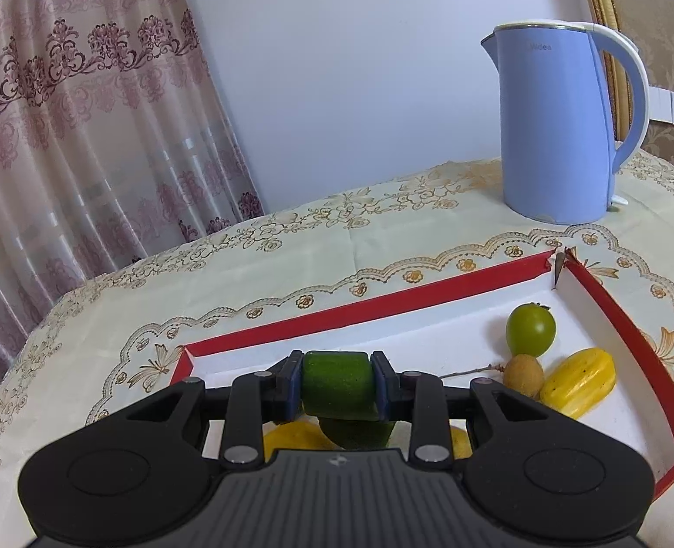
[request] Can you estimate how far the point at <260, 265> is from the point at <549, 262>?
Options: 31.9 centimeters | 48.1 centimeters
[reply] 31.9 centimeters
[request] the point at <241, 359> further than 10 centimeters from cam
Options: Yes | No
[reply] Yes
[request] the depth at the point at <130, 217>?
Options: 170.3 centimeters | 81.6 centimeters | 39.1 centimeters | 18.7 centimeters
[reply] 81.6 centimeters
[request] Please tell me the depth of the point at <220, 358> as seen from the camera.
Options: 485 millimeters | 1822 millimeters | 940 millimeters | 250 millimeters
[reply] 250 millimeters
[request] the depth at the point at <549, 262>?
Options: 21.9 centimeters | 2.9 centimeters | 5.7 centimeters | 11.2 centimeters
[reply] 21.9 centimeters
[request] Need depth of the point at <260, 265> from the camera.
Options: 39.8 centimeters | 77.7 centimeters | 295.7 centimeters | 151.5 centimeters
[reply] 39.8 centimeters
